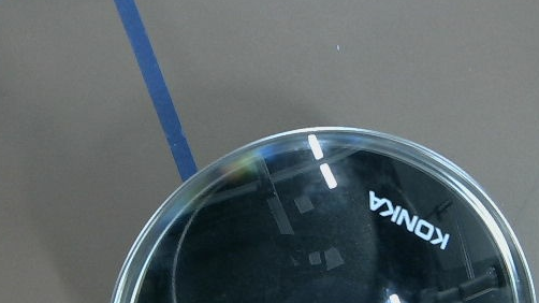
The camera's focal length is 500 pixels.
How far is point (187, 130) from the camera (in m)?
0.275
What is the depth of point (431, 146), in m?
0.292
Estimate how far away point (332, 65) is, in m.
0.283
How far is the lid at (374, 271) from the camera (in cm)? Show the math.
Actual size ≈ 17.1 cm
Opposite edges: (121, 271), (527, 271)
Apparent size = 527 - 121 = 406 px
Depth = focal length * actual size / apparent size = 500 * 17.1 / 406 = 21.1 cm
